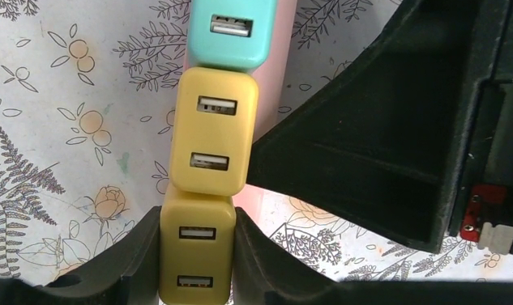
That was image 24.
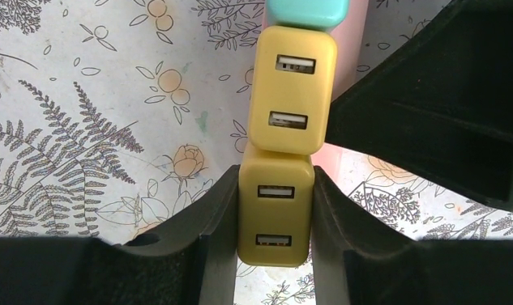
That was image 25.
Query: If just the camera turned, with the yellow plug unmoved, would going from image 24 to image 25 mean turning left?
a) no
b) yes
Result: b
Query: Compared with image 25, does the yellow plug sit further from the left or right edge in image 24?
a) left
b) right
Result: b
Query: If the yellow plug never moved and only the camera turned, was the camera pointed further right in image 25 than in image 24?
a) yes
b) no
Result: b
